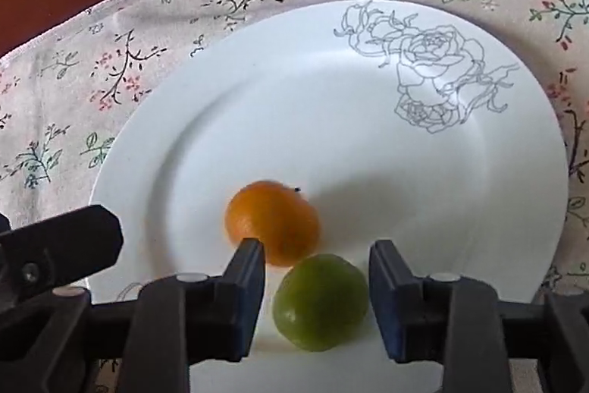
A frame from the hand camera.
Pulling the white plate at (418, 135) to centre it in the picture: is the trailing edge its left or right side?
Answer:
right
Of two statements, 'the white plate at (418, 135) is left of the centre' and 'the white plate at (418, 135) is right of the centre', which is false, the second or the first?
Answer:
the first
